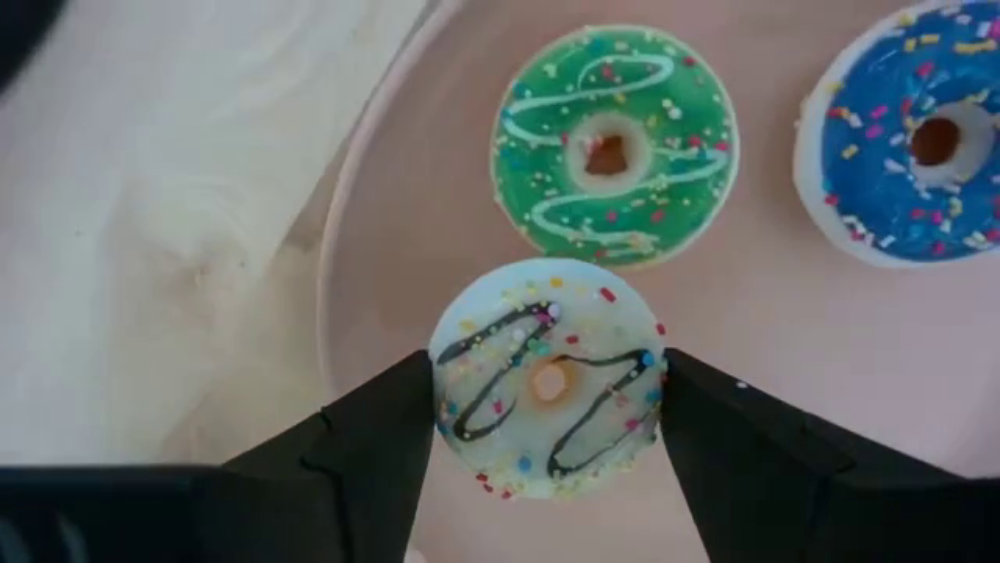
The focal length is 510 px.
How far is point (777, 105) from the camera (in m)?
0.104
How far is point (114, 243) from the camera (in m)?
0.138
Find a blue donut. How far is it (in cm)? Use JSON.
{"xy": [924, 149], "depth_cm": 9.3}
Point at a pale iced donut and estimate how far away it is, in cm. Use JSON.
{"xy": [546, 398], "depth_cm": 9.7}
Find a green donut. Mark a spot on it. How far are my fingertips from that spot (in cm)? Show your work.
Where the fingertips would meet: at (550, 376), depth ≈ 11.0 cm
Green donut: at (614, 141), depth ≈ 9.7 cm
Ahead = object depth − fingertip depth = 9.7 − 11.0 = -1.3 cm
Right of the fingertips ≈ 1.1 cm
Down from the fingertips ≈ -4.7 cm
Straight-line distance = √(ahead² + right² + down²) = √((-1.3)² + 1.1² + (-4.7)²) = 5.0 cm
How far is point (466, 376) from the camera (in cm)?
9.5
